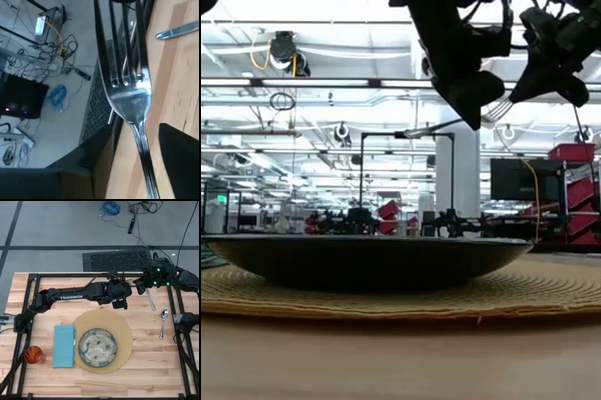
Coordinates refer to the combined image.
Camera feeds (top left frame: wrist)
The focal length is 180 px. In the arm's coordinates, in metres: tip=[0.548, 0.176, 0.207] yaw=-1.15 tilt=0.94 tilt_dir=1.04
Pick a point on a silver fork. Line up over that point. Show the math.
Silver fork: at (130, 99)
Where the gripper would land: (137, 132)
Offset right in the image ≈ 0.003 m
Offset up in the image ≈ 0.017 m
Image right, in the arm's axes = (cos(yaw), sin(yaw)) = (cos(-1.15), sin(-1.15)) = (0.408, -0.913)
Image up, in the arm's axes = (-sin(yaw), cos(yaw)) = (0.913, 0.408)
Move = offset right · image right + offset up · image up = 0.003 · (0.408, -0.913) + 0.017 · (0.913, 0.408) = (0.017, 0.004) m
Target = tip + move = (0.548, 0.176) + (0.017, 0.004) = (0.565, 0.180) m
Distance to move = √(0.017² + 0.004²) = 0.017 m
Lined up already (within 0.02 m)? 0.017 < 0.02, so yes
